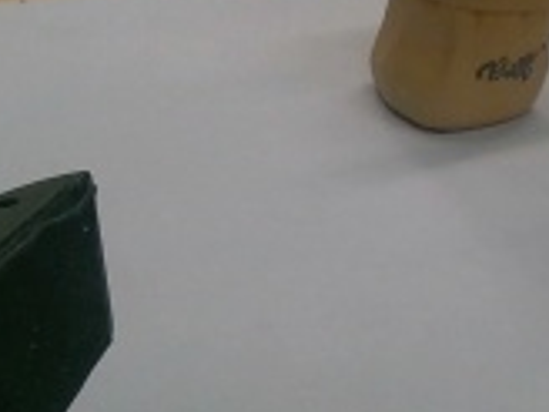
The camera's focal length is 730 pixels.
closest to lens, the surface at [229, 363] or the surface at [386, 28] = the surface at [229, 363]
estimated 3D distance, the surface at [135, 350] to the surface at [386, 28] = 0.19 m
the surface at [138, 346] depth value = 0.22 m
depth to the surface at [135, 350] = 0.22 m
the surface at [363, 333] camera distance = 0.23 m
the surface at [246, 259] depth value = 0.25 m
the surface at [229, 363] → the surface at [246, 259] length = 0.05 m
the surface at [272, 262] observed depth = 0.25 m
